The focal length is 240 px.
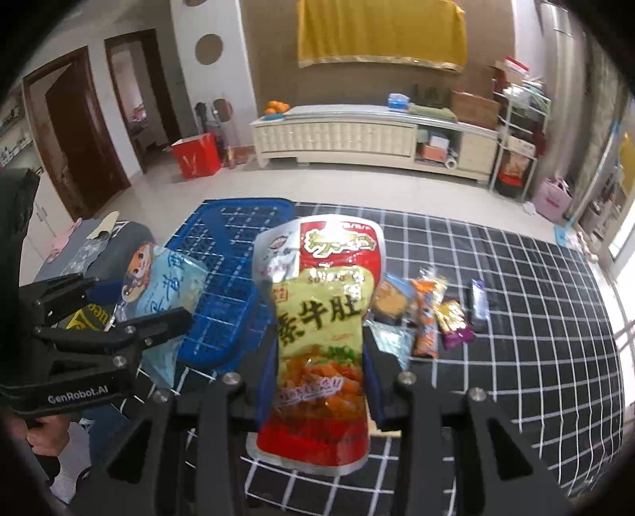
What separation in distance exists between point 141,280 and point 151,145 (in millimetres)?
4662

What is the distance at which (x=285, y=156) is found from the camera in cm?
165.8

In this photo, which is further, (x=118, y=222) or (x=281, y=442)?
(x=118, y=222)

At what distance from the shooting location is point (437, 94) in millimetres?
1255

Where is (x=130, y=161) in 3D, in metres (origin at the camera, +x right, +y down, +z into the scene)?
(-2.301, -1.321, 2.085)

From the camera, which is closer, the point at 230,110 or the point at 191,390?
the point at 191,390

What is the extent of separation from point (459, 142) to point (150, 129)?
4351 mm

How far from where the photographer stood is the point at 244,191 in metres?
1.561

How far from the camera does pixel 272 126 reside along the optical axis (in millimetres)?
1481

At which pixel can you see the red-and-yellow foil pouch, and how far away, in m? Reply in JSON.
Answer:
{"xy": [321, 329], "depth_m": 0.102}

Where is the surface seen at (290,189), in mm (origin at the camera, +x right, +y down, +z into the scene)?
(-180, -519, 1502)

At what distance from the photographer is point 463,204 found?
1266 mm

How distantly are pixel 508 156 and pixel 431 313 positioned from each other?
1.612 m

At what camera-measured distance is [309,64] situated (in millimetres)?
1279

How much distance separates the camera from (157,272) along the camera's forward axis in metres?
0.131

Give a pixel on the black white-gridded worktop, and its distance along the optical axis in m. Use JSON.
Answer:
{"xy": [516, 318], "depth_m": 0.317}

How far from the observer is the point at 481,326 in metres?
0.321

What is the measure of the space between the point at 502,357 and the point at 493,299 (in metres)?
0.112
